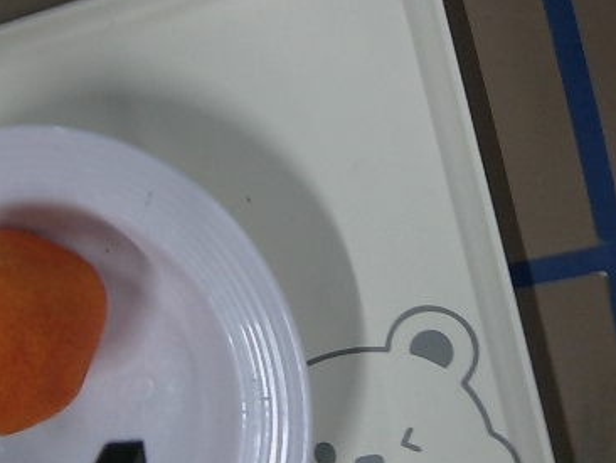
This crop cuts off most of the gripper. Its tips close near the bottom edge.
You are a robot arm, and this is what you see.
Input: find the forward offset of the orange near [0, 332] from the fingertips along the gripper's axis
1) 11 cm
2) 16 cm
Output: 1)
Input: Compared with the jaws, is the orange near [0, 332] on the left or the right?
1) left
2) right
Output: 1)
